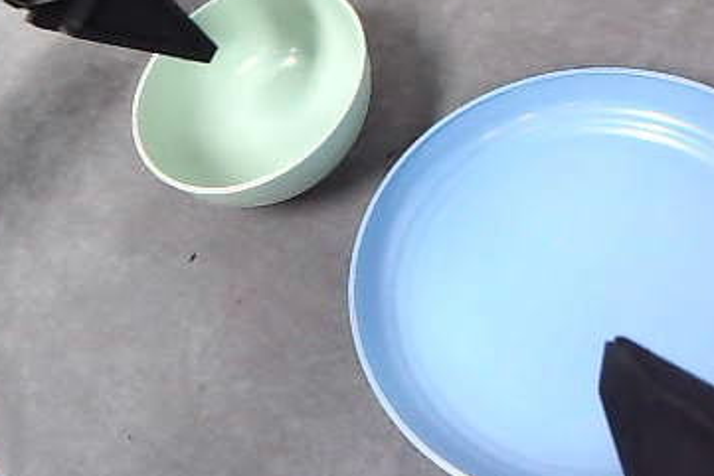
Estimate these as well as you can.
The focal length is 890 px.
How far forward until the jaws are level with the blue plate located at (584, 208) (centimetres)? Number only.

26.2

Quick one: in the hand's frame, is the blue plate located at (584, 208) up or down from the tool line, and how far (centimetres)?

down 9.6

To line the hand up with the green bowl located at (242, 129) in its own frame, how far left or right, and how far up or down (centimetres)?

left 1.8 and down 9.9

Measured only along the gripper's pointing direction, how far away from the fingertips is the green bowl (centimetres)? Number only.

37.7

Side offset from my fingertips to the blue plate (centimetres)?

right 14.0

